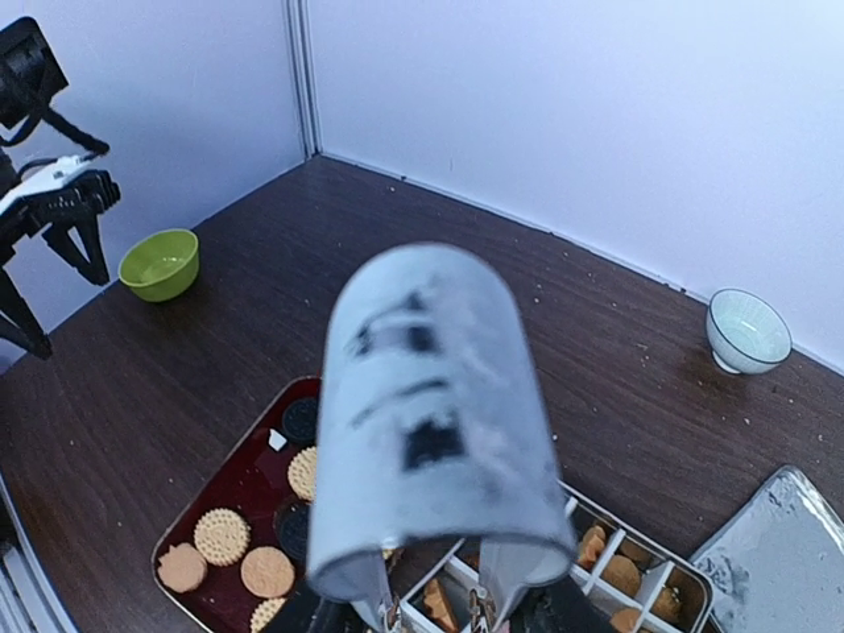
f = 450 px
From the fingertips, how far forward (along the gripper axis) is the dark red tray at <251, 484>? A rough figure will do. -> 19cm
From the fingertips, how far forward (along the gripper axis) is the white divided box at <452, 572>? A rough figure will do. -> 11cm
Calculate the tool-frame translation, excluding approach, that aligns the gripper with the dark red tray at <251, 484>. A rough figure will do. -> left 15cm / down 18cm
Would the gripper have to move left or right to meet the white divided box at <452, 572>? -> right
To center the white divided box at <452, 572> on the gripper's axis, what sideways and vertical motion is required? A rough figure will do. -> right 1cm / down 18cm
